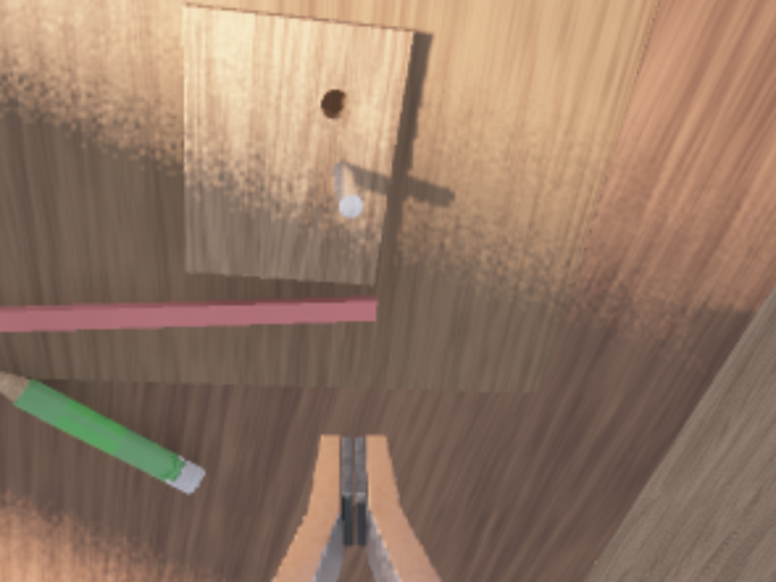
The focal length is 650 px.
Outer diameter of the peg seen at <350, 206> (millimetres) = 9
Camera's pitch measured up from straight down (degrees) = 29
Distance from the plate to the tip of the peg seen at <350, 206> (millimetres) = 44
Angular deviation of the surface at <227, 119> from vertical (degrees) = 90
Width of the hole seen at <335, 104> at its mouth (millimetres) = 12
